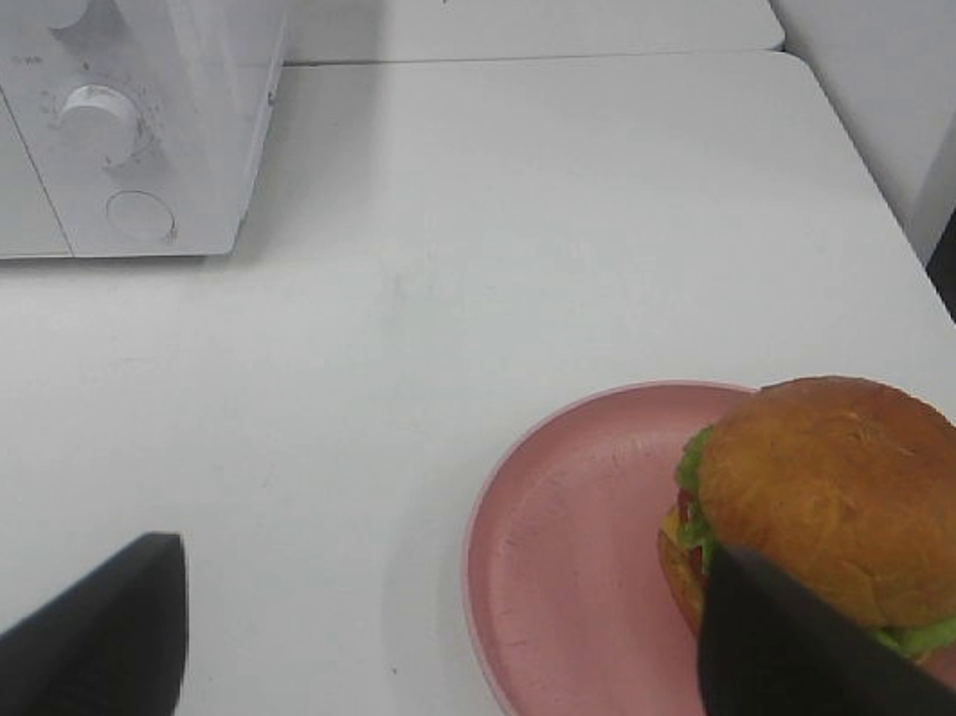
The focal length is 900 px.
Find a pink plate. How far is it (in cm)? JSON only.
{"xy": [584, 643], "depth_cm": 36.6}
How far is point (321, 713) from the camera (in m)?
0.36
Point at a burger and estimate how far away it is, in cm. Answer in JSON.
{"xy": [832, 474], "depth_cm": 30.6}
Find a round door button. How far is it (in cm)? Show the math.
Position in the image: (135, 213)
Endpoints: (108, 216), (173, 216)
Apparent size = 173 − 108 = 65 px
Physical size ≈ 3.6 cm
Distance from the camera = focal length × physical size / apparent size = 900 × 3.6 / 65 = 49.8 cm
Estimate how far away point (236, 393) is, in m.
0.47
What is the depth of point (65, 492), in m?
0.43
